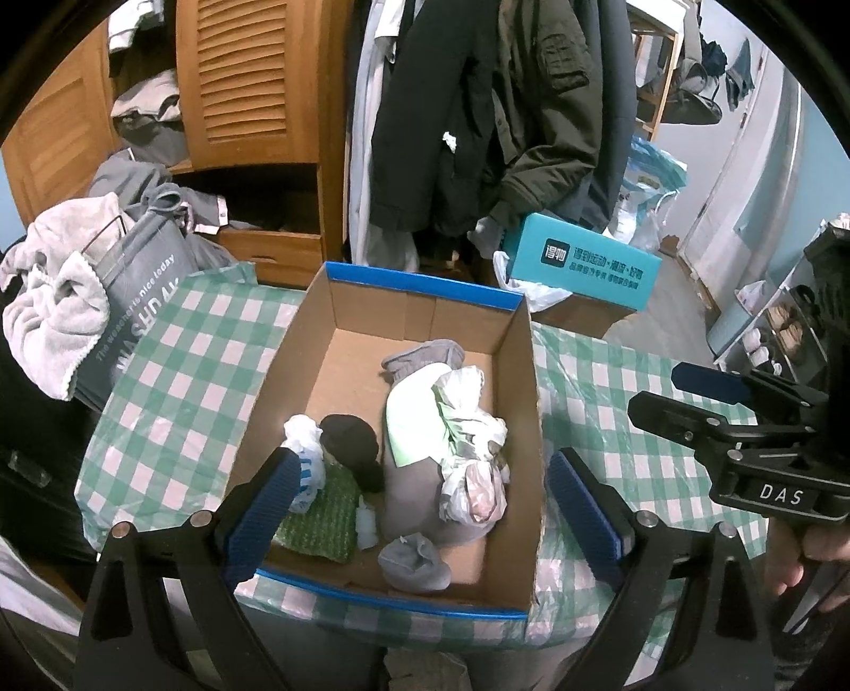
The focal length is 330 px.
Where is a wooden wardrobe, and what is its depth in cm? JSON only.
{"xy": [264, 118], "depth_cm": 50.3}
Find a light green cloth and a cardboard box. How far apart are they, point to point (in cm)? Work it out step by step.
Light green cloth: at (417, 430), depth ≈ 28.4 cm
Cardboard box: at (358, 315), depth ≈ 39.6 cm
Gap in the image plane ≈ 14.0 cm
Depth gap = 39.6 - 28.4 = 11.2 cm
Straight-line distance = √(gap in the image plane² + depth gap²) = √(14.0² + 11.2²) = 17.9 cm
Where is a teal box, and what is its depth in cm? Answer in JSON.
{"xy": [553, 253], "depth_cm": 56.3}
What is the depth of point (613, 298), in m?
0.611
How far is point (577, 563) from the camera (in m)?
0.270
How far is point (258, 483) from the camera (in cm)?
8.3
